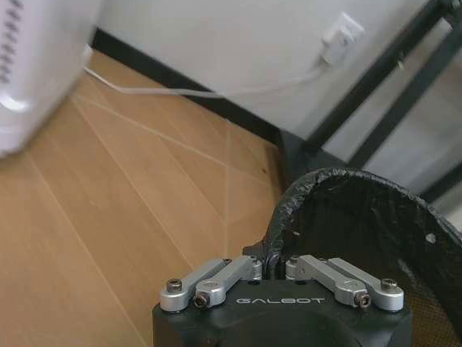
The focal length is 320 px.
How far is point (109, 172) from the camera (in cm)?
61.2
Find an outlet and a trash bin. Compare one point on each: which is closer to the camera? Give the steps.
Outlet: at (345, 31), depth ≈ 86.2 cm
Trash bin: at (351, 215), depth ≈ 28.6 cm
Compare the depths: 28.6 < 86.2
Answer: trash bin
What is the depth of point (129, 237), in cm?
54.4
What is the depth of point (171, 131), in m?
0.815
